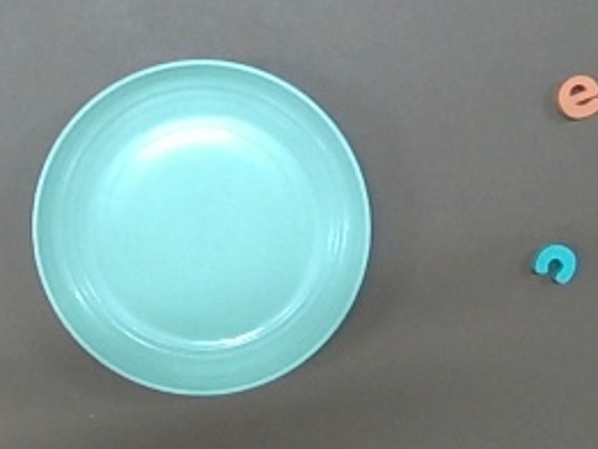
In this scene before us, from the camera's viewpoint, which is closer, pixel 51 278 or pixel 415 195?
pixel 51 278

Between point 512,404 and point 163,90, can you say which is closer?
point 163,90

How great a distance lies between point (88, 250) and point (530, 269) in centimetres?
27.1

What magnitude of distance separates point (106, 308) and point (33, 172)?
9.3cm

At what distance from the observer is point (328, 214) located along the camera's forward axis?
0.535 metres

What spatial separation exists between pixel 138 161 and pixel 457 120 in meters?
0.193

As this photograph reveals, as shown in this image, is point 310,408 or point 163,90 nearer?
point 163,90

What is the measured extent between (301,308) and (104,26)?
20.6 centimetres

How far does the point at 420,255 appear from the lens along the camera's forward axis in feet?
1.821

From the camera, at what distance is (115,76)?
0.527 meters

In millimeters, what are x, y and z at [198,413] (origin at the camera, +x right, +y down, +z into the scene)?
(-64, 119, 550)

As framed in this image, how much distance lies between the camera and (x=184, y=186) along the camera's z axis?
1.743 feet

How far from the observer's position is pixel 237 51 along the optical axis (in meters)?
0.532

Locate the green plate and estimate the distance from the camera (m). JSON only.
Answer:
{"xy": [202, 225], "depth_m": 0.535}

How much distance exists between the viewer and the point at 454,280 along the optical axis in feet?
1.832

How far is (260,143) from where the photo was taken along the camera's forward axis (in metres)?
0.533

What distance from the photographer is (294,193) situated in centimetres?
53.7

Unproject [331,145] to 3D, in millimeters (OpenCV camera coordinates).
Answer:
(17, -45, 520)
